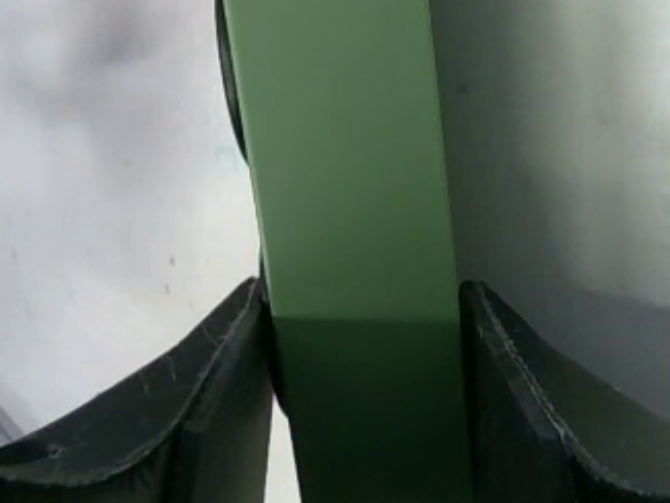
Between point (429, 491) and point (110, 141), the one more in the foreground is point (429, 491).
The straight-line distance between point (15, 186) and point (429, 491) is 352 millimeters.
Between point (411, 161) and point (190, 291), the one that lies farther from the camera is point (190, 291).
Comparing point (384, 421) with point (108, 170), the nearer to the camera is point (384, 421).
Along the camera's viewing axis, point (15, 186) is 424 millimeters out.
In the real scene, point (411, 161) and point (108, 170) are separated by 218 millimeters, point to point.
